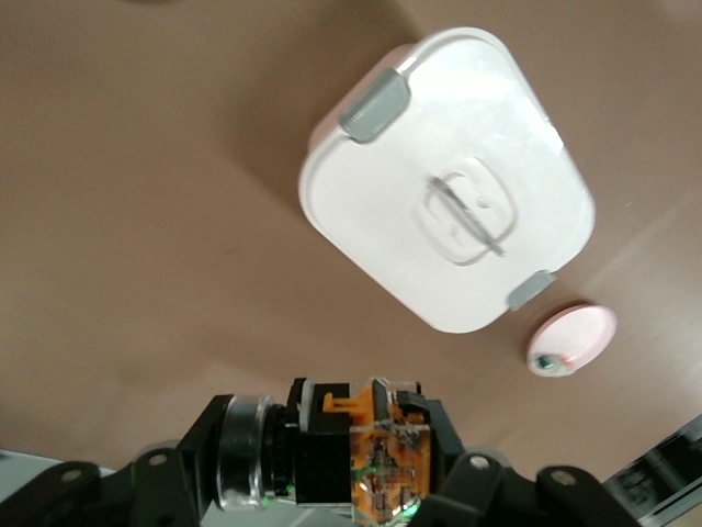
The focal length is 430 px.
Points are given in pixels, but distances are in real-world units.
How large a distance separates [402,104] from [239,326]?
0.429 m

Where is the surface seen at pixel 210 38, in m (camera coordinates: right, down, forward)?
(-0.153, -0.242, 0.446)

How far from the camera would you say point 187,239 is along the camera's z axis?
562 millimetres

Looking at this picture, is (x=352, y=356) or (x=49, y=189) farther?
(x=352, y=356)

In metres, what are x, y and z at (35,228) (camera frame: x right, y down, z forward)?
(-0.385, -0.047, 0.509)

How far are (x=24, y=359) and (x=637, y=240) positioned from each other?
1.009m

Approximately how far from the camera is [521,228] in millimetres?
483

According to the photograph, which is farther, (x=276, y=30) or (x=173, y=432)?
(x=173, y=432)

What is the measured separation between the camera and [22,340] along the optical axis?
1.920ft

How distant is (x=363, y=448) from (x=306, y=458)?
1.7 centimetres

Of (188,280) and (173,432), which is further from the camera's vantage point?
(173,432)

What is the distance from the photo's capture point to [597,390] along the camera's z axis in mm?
1000

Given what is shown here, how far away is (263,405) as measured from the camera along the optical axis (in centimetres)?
13.7

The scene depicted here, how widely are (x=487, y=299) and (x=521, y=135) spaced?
0.670 feet

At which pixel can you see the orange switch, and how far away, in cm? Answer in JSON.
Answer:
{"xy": [353, 422], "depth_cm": 13.0}

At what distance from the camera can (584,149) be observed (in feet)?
2.054

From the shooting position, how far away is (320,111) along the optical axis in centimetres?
51.2

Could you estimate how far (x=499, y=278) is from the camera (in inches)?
20.33
